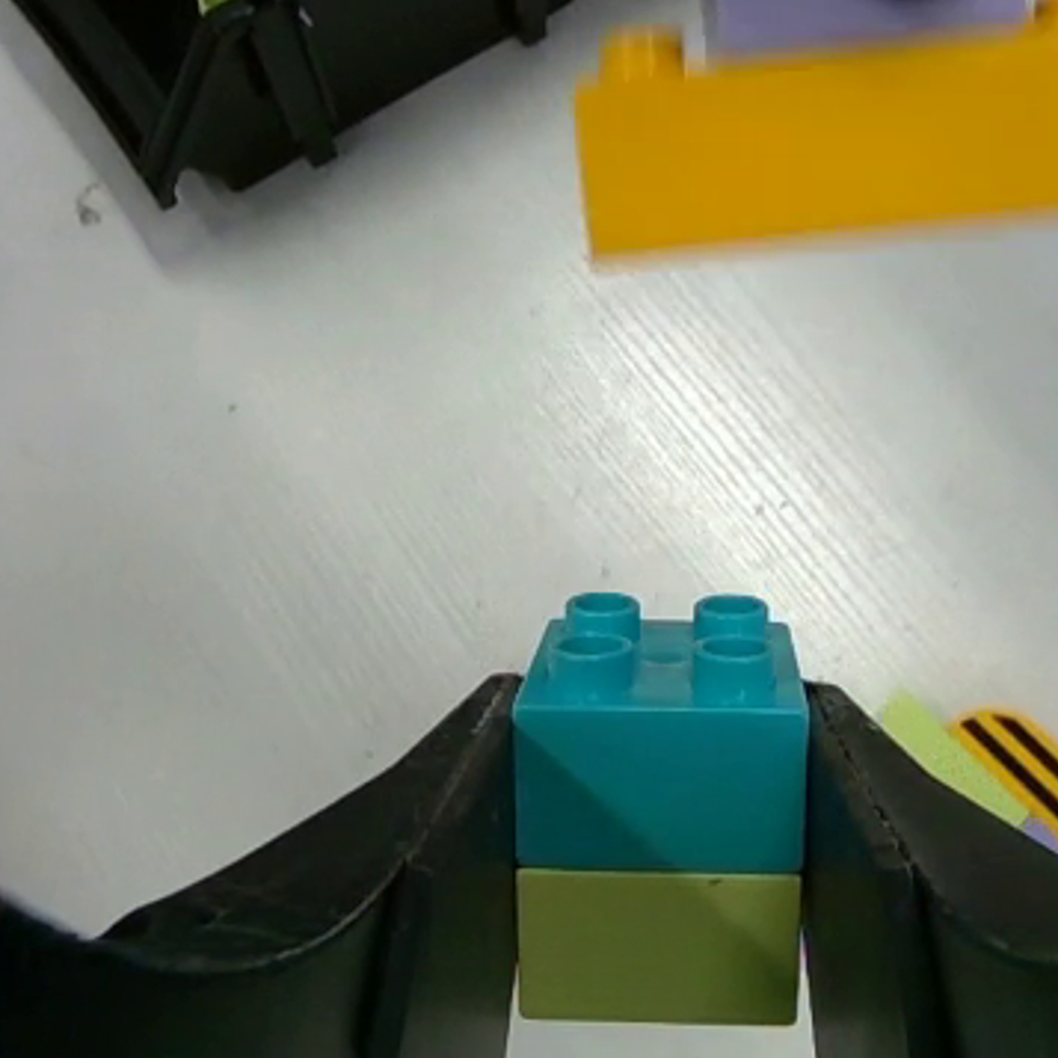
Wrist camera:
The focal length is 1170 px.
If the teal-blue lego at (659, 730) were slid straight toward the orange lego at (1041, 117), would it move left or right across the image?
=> Right.
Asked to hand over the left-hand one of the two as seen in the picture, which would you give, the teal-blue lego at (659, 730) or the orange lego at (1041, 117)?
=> The teal-blue lego.
